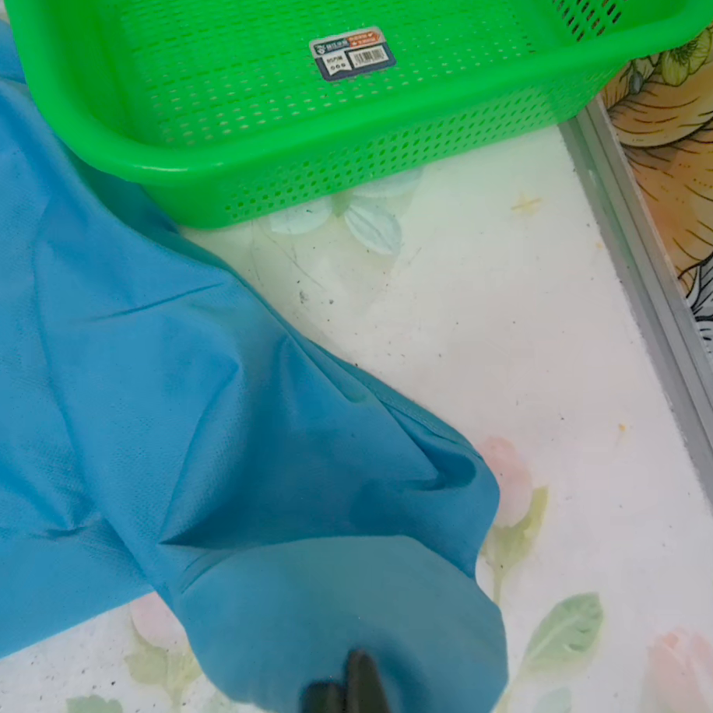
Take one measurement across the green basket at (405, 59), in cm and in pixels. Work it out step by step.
Physical span ≈ 29.2 cm
Opposite edges: (22, 59), (633, 59)
Span in pixels = 633 - 22 = 611 px
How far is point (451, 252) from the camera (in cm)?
33.2
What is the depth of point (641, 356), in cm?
32.4
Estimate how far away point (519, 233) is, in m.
0.342
